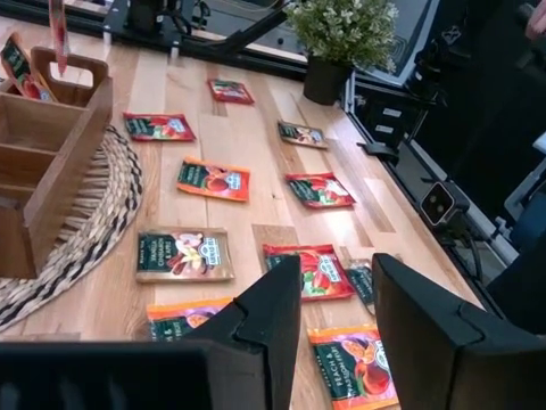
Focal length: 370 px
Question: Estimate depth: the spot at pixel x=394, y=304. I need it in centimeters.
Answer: 8 centimeters

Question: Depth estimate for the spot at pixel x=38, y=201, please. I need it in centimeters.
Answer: 25 centimeters

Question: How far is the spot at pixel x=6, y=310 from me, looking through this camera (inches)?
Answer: 10 inches

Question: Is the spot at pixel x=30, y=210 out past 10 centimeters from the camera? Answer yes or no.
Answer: yes

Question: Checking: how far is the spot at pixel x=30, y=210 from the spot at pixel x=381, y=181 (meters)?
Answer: 0.41 meters

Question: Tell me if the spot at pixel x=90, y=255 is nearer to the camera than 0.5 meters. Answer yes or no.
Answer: yes

